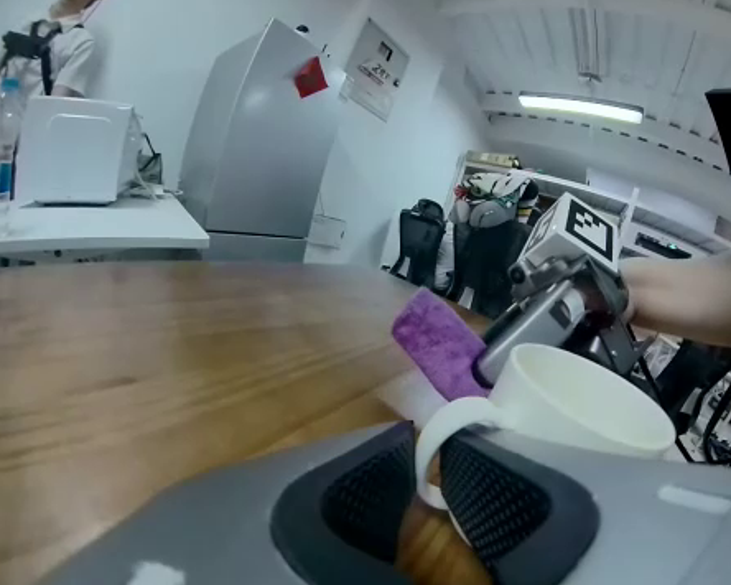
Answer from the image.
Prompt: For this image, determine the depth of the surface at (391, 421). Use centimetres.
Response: It's 17.6 cm away.

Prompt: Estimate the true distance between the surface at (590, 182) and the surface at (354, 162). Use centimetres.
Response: The distance is about 315.3 cm.

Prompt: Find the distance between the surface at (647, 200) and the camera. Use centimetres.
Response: Close to 182.5 cm.

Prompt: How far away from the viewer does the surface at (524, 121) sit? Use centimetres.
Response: The surface at (524, 121) sits about 273.9 cm away.

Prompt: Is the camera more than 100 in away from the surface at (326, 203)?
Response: No

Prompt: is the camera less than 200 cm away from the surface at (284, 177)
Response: Yes

